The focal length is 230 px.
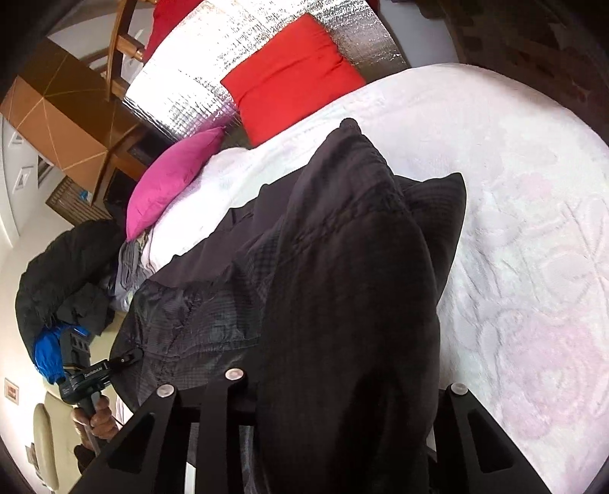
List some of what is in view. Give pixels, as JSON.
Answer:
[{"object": "silver quilted panel", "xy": [213, 68]}]

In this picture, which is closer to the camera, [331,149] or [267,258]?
[331,149]

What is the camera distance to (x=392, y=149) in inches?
9.75

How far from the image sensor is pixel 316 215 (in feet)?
0.396

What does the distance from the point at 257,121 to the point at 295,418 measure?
73.3cm

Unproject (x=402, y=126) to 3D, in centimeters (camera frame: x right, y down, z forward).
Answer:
(12.7, -19.1, 25.6)

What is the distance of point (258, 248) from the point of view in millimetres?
200

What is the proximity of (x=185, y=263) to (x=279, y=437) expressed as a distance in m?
0.326

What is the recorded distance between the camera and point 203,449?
0.043m

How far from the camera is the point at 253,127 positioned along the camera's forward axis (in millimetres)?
605

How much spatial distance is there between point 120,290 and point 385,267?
0.869 meters

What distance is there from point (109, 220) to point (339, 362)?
1.063 m

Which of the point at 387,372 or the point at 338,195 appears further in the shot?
the point at 338,195

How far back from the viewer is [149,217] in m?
0.598

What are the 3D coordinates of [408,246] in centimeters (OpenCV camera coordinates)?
(4.1, -0.9, 9.0)

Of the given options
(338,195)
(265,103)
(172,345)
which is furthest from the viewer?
(265,103)

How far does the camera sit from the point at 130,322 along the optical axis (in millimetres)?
310

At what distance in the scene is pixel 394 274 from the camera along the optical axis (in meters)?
0.087
